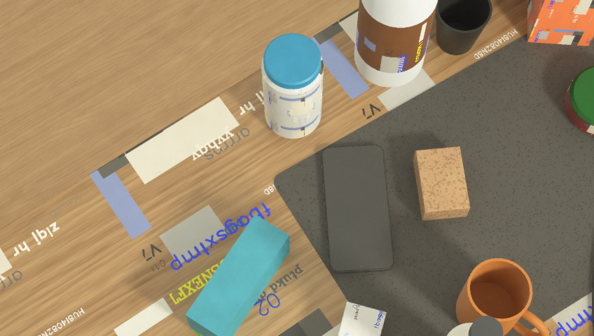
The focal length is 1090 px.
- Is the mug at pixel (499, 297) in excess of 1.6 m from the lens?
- No.
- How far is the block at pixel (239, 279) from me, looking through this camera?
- About 1.2 m.
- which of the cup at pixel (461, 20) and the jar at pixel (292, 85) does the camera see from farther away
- The cup.
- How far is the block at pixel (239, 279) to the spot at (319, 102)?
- About 0.2 m.
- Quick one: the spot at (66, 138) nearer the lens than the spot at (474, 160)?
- No.
